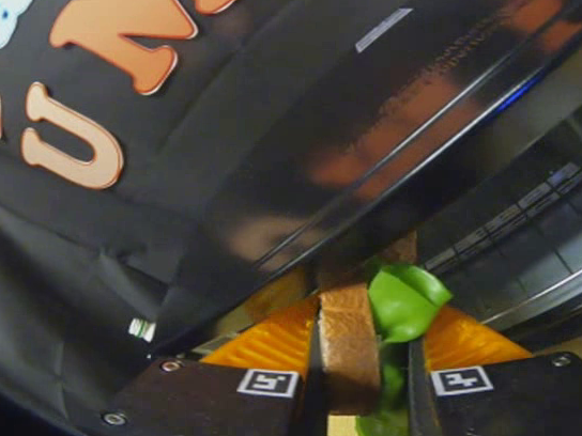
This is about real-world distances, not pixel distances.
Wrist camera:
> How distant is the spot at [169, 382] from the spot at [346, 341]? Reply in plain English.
The spot at [346, 341] and the spot at [169, 382] sit about 54 millimetres from each other.
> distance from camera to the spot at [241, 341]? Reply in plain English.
Seen from the camera, the spot at [241, 341] lies at a depth of 107 millimetres.
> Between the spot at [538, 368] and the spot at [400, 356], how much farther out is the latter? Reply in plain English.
The spot at [400, 356] sits deeper in the scene than the spot at [538, 368], by 36 millimetres.
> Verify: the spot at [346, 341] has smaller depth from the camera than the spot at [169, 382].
no
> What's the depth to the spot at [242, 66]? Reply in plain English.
The distance from the camera to the spot at [242, 66] comes out to 527 millimetres.
